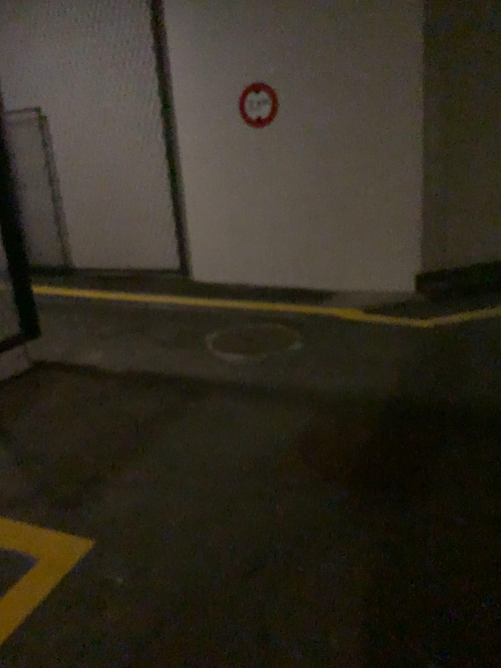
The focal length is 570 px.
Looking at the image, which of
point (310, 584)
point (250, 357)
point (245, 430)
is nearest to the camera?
point (310, 584)

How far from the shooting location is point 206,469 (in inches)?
108

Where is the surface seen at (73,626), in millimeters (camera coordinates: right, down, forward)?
(-588, 1000, 1888)

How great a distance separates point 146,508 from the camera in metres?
2.46

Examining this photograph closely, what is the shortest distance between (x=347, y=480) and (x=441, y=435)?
0.65m

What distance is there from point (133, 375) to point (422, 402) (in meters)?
1.92

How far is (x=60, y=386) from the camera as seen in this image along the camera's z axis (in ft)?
12.5

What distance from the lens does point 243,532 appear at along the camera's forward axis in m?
2.28

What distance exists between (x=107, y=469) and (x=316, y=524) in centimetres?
109

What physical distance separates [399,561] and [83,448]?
1713 mm

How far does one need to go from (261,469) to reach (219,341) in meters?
1.86

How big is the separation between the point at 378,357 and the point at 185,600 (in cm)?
243

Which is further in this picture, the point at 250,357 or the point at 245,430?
the point at 250,357

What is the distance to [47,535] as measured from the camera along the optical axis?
2342 millimetres

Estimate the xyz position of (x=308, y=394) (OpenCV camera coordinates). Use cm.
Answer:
(36, 42, 349)

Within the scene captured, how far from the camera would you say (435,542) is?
7.09 ft

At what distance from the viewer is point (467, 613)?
1.83m

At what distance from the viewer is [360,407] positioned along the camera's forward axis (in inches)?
129

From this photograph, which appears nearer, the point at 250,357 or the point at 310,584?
the point at 310,584

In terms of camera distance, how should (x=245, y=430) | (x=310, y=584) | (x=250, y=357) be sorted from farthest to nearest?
(x=250, y=357), (x=245, y=430), (x=310, y=584)

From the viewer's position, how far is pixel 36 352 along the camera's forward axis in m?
4.46

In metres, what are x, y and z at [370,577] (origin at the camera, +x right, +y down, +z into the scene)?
(0.43, 0.89, 2.00)

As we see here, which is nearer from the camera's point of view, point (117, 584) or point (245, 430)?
point (117, 584)
